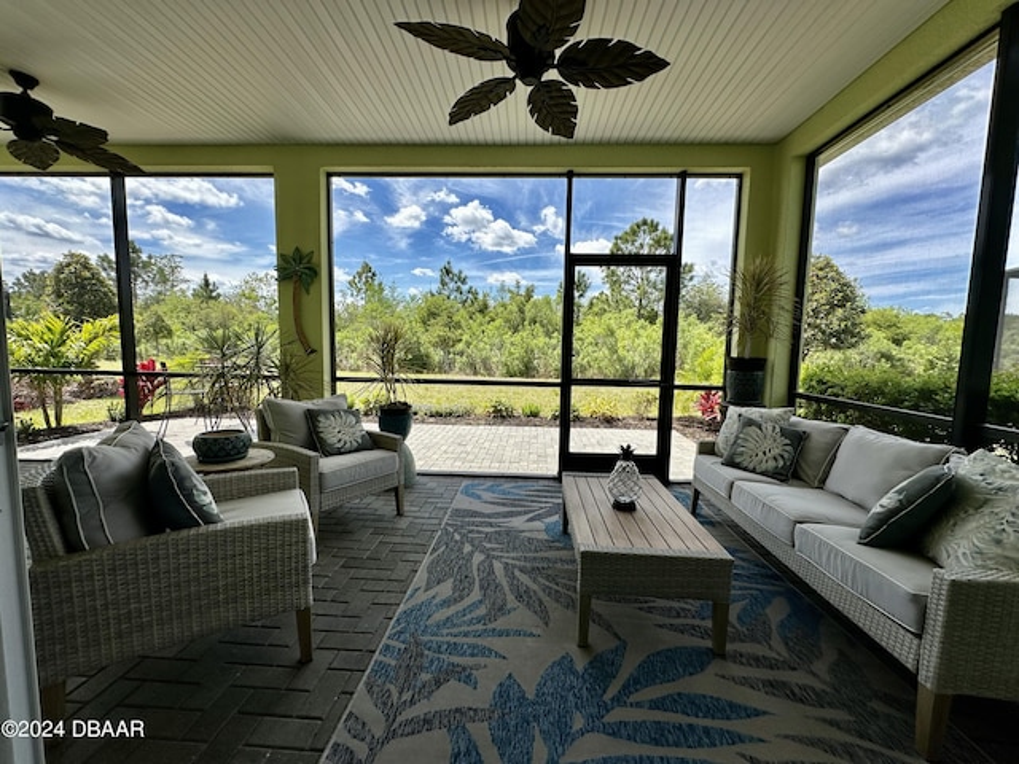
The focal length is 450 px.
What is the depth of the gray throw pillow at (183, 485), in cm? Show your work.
Edge pixels: (157, 439), (193, 528)
Actual span ≈ 37.0 cm
Span in pixels = sqrt((193 - 157)^2 + (528 - 439)^2) = 96 px
Depth = focal length * actual span / span in pixels = 450 * 37.0 / 96 = 173.4 cm
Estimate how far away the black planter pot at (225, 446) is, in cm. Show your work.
Edge pixels: (192, 449), (252, 441)
Actual span ≈ 37.3 cm
Span in pixels = sqrt((252 - 192)^2 + (449 - 441)^2) = 61 px
Depth = focal length * actual span / span in pixels = 450 * 37.3 / 61 = 275.2 cm
